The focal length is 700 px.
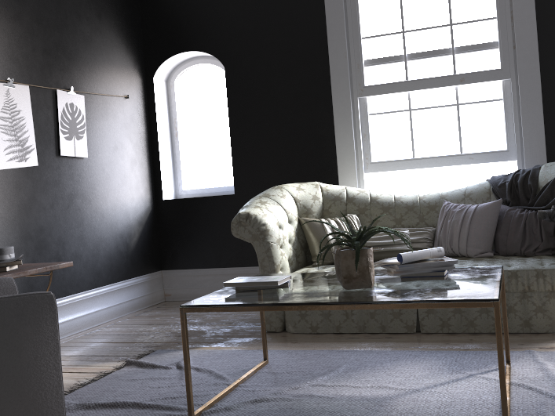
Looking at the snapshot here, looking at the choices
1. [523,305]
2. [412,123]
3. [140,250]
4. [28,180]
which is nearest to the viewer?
[523,305]

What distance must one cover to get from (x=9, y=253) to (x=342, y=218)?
8.96 ft

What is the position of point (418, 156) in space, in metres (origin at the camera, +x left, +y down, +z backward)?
(-1.31, -0.48, -6.51)

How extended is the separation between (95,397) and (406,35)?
14.1ft

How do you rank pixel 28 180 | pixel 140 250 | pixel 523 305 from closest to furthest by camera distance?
1. pixel 523 305
2. pixel 28 180
3. pixel 140 250

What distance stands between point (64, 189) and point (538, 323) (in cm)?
388

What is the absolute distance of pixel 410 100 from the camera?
6506mm

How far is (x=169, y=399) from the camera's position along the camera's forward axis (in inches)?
146

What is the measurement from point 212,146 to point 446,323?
3.62m

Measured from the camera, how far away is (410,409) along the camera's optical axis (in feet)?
10.7

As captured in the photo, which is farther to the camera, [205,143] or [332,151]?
[205,143]

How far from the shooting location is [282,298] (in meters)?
3.30

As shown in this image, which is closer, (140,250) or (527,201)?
(527,201)

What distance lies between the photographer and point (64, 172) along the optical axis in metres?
5.95

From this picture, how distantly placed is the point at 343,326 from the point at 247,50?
3225mm

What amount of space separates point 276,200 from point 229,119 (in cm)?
170

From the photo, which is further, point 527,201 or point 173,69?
point 173,69

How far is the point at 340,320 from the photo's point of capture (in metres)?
5.10

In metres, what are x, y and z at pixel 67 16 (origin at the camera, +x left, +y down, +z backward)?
(1.87, -1.71, -6.14)

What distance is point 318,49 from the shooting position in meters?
6.79

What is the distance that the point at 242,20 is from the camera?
7028mm

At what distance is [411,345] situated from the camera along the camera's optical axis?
180 inches

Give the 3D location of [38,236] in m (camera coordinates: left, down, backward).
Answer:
(1.92, 0.23, -5.57)
